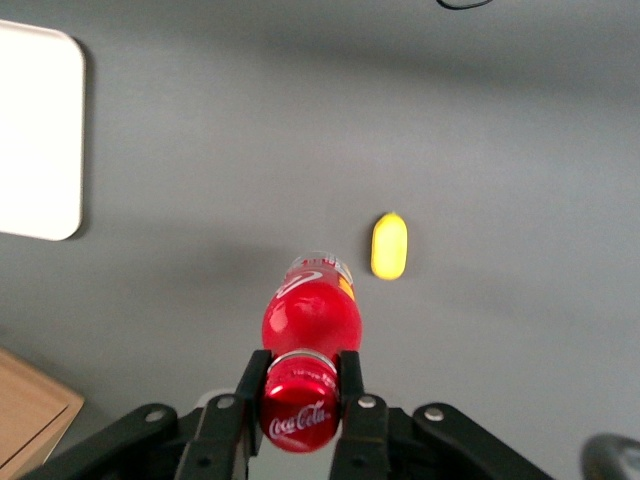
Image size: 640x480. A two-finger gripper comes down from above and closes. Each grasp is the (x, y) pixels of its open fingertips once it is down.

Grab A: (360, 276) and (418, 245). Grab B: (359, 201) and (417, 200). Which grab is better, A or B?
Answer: A

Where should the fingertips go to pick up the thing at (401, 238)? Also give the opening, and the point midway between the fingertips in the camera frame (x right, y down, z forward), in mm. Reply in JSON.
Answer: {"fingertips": [[362, 243], [410, 244]], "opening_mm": 63, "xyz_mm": [82, 4, 512]}

